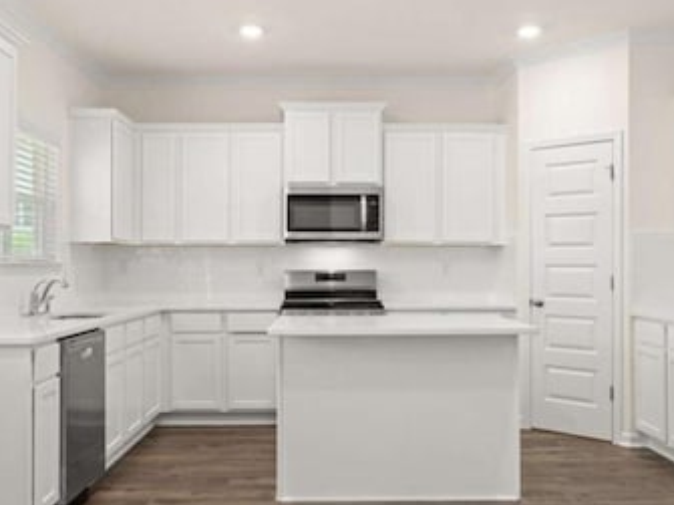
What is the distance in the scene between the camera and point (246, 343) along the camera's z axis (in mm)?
5542

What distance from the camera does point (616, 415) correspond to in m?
4.91

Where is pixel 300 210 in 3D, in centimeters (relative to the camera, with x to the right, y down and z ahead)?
(-29, -34, 568)

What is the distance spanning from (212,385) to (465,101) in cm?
323

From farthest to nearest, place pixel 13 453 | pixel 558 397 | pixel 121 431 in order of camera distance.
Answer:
pixel 558 397, pixel 121 431, pixel 13 453

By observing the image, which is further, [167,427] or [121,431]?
[167,427]

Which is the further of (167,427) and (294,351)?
(167,427)

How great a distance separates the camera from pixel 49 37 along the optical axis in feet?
16.0

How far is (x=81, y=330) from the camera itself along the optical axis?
12.0 feet

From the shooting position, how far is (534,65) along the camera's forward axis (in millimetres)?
5495

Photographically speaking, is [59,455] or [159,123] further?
[159,123]

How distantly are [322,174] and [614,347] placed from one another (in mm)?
2576

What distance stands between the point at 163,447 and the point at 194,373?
78 centimetres

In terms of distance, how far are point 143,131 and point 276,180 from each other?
1176mm

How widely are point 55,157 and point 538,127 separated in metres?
3.64

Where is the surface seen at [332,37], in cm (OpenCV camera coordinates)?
(-3, -153, 500)

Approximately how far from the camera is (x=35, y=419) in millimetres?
3123

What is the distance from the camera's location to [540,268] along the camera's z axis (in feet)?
17.6

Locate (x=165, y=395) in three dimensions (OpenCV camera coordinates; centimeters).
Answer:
(-134, 112, 547)

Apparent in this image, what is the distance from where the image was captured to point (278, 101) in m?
6.10

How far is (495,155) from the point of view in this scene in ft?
19.1

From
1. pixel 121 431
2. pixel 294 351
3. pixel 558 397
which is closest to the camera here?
pixel 294 351

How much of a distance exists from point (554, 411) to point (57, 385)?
358 cm
